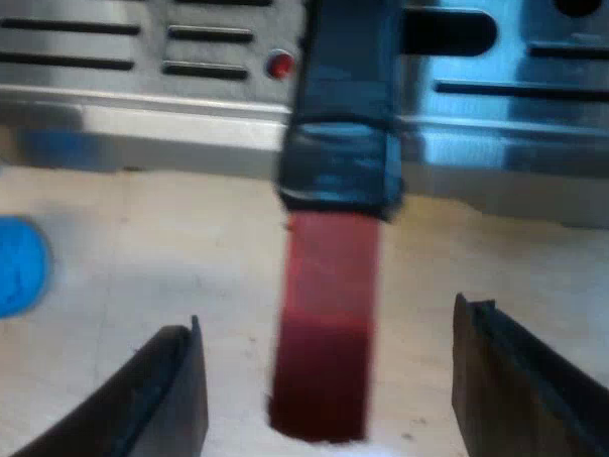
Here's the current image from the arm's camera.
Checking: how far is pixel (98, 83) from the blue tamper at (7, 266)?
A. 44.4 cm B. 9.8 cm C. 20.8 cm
B.
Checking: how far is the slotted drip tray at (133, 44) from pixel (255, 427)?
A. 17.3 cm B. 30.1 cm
A.
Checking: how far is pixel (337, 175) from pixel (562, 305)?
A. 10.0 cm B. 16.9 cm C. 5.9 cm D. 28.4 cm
B.
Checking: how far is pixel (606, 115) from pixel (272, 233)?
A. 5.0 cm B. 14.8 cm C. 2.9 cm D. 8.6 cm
B.
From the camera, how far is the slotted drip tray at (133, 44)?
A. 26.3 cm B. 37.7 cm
A.
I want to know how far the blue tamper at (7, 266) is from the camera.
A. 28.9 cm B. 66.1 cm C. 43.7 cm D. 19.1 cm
A.
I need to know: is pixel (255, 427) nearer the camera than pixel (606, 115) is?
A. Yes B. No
B.
